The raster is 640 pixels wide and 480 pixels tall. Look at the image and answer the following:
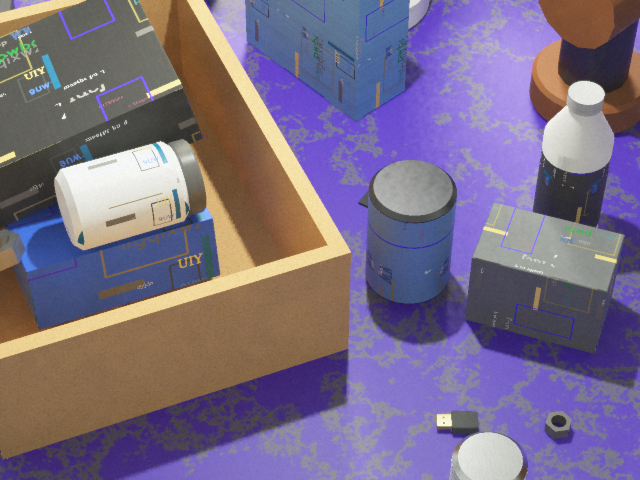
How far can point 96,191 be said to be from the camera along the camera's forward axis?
1265 millimetres

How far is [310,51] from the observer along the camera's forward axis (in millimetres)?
1530

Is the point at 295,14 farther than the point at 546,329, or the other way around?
the point at 295,14

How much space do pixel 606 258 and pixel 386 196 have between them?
0.189 meters

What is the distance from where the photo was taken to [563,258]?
130.0 centimetres

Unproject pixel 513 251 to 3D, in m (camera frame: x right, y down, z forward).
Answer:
(0.160, 0.010, 1.305)

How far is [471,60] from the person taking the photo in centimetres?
159.5

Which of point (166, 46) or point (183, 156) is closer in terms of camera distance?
point (183, 156)

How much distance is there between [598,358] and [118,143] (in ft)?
1.453

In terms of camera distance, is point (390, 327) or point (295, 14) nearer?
point (390, 327)

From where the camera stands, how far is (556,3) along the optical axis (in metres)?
1.447

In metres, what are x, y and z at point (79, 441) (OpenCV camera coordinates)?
(-0.194, 0.162, 1.268)

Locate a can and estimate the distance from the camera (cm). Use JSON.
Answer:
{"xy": [410, 231], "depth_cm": 129.8}

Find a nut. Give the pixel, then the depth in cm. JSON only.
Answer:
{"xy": [558, 419], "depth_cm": 128.0}

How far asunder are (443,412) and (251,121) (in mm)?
303

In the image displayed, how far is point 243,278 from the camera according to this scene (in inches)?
48.37

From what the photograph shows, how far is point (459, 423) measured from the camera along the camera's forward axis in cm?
127.2

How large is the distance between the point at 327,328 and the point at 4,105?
33.6cm

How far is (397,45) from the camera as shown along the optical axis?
4.941 ft
